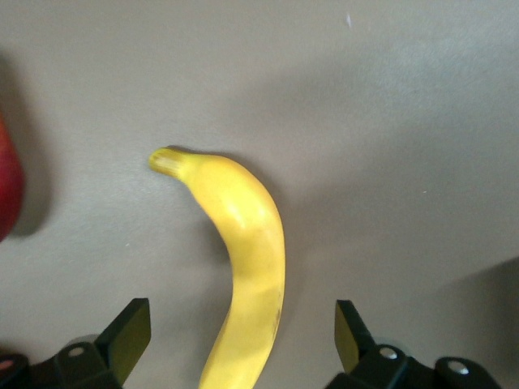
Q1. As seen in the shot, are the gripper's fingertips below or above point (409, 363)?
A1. The gripper's fingertips appear above point (409, 363) in the shot.

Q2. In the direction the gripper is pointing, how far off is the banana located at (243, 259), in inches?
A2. 1.0 inches or so.

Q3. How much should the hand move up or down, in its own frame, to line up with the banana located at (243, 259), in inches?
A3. It's 0.9 inches up.

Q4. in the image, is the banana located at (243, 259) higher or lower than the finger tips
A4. In the image, the banana located at (243, 259) appears higher than the finger tips.

